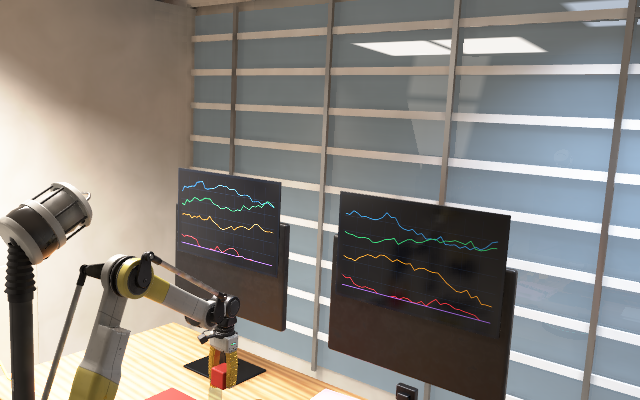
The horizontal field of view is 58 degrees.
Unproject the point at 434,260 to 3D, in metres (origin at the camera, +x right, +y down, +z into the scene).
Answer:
(0.393, 0.208, 1.996)

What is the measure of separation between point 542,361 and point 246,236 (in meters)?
1.687

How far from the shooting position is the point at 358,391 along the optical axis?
381.7 cm

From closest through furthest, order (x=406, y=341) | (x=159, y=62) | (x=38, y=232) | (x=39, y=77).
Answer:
1. (x=38, y=232)
2. (x=406, y=341)
3. (x=39, y=77)
4. (x=159, y=62)

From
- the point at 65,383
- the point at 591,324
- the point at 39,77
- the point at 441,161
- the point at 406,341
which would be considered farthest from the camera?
the point at 39,77

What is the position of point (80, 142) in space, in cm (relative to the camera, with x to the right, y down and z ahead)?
(-158.2, -38.0, 384.2)

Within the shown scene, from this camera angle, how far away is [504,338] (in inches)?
73.75

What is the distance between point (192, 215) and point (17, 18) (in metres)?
1.776

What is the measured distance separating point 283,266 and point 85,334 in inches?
89.99

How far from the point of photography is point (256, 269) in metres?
2.527

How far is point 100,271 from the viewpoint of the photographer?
1472mm

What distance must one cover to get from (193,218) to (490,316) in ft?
4.829

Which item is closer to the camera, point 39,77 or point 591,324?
point 591,324

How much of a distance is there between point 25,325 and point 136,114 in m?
2.932

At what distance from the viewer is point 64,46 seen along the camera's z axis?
3.675 metres

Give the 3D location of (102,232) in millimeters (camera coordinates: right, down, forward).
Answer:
(-1517, 227, 4056)

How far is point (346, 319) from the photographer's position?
2258 millimetres

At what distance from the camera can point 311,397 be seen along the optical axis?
8.266 feet

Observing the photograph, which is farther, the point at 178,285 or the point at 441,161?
the point at 441,161

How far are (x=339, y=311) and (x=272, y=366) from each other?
2.345ft

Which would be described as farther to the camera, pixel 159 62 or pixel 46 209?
pixel 159 62

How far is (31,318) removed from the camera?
1.443 m

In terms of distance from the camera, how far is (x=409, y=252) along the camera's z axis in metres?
2.053
